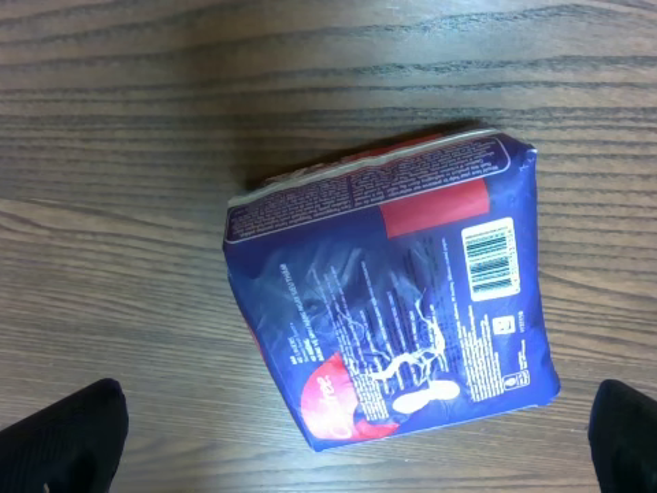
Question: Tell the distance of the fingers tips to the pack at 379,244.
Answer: 2.9 inches

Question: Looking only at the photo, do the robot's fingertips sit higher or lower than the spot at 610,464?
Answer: higher

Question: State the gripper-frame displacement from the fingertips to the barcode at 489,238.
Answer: 2.0 inches right, 0.2 inches up, 2.9 inches forward

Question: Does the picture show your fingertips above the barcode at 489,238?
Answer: no

